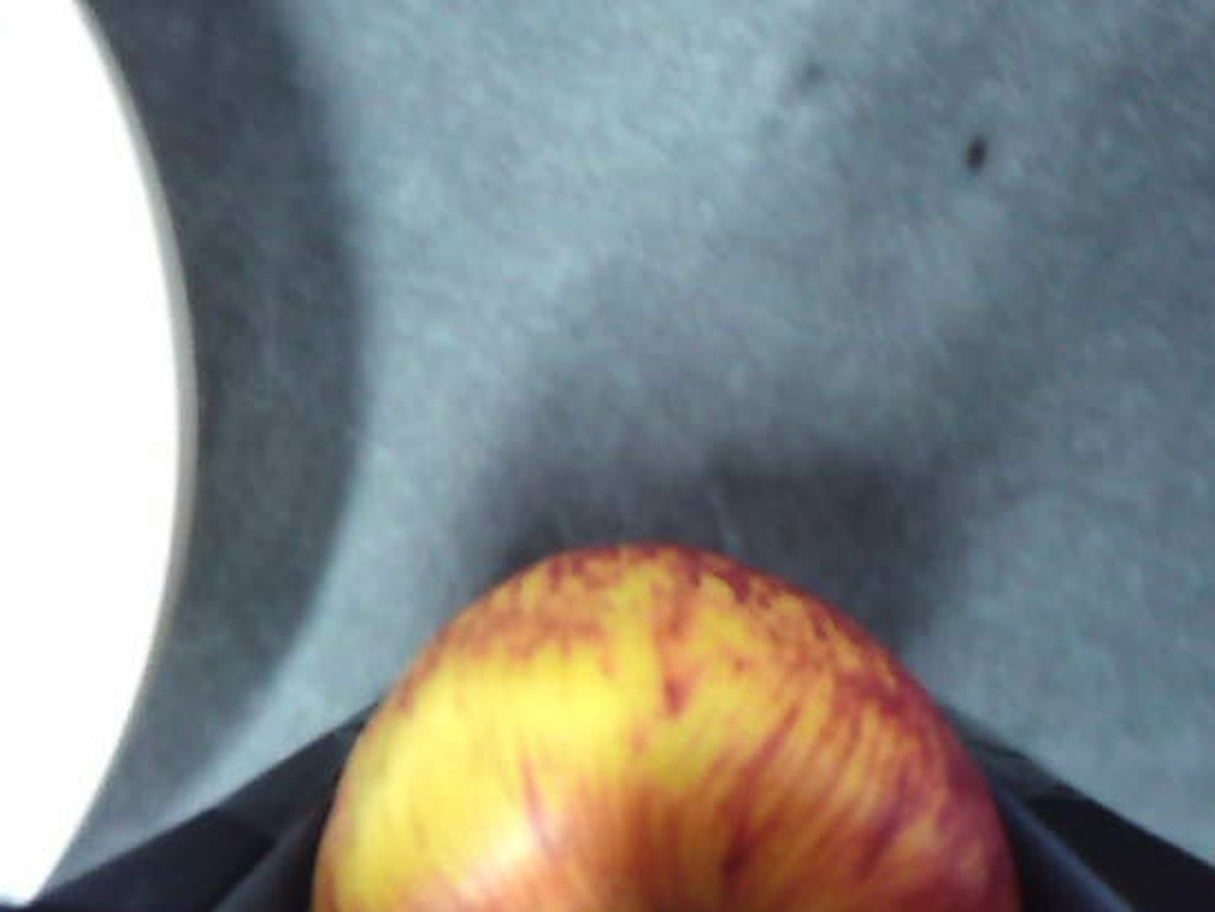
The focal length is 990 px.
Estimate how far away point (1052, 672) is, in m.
0.143
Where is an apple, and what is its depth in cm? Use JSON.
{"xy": [650, 760], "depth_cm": 7.7}
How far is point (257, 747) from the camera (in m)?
0.149
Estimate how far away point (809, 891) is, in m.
0.078
